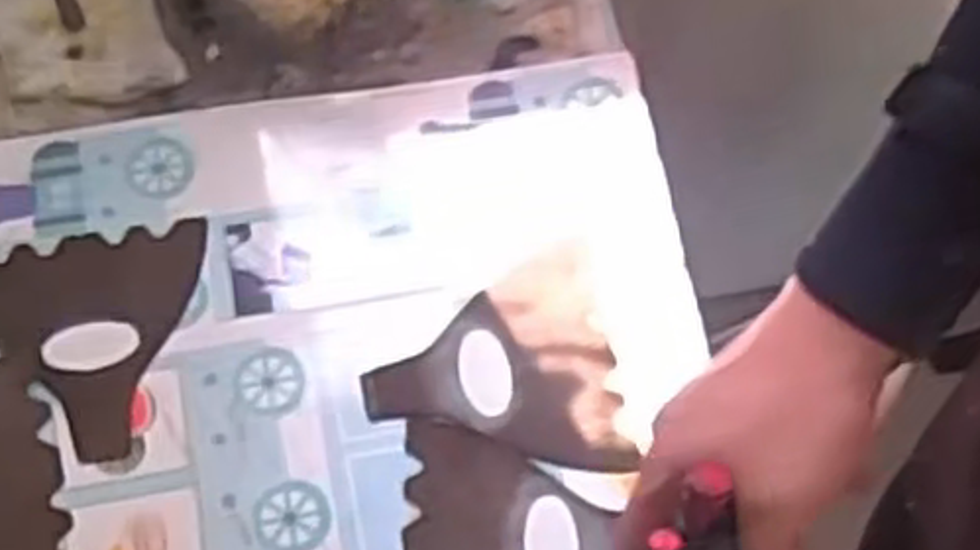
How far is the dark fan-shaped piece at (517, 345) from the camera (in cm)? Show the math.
Edges: (362, 394), (622, 394)
Actual size ≈ 13.9 cm
Size in pixels = 622 - 362 = 260 px
Focal length ≈ 1350 px
Depth = focal length * actual size / size in pixels = 1350 * 13.9 / 260 = 72.2 cm
